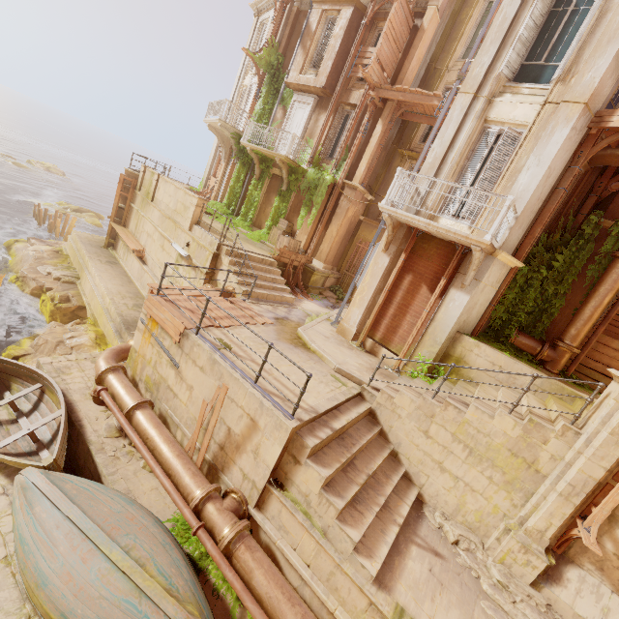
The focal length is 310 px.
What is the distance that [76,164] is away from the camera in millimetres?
73812

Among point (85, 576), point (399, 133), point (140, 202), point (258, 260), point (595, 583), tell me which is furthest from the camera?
point (140, 202)

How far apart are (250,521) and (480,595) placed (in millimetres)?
4448

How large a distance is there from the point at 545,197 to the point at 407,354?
229 inches

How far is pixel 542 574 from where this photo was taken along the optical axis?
5902mm

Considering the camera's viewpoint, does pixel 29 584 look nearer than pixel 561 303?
Yes

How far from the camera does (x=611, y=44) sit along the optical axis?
23.9ft

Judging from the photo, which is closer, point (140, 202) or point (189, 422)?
point (189, 422)

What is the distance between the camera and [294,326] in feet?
34.8

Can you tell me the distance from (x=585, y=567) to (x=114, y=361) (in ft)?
37.4

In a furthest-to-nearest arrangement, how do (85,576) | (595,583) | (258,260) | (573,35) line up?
(258,260)
(573,35)
(595,583)
(85,576)

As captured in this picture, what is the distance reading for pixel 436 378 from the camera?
30.8 feet

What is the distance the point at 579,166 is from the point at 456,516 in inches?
367

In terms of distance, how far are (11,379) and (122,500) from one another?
6440 millimetres

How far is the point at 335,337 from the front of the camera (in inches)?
425

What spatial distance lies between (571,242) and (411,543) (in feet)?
30.0

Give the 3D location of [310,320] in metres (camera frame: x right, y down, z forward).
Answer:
(0.05, 0.41, 11.45)

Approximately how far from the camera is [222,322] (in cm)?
838

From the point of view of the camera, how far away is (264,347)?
8141 millimetres

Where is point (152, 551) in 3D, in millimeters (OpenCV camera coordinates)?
(-2571, 3963, 5062)

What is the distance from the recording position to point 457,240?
8375 mm

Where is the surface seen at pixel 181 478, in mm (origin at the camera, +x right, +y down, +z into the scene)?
(-2578, 3395, 6227)

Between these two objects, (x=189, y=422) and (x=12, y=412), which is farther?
(x=12, y=412)
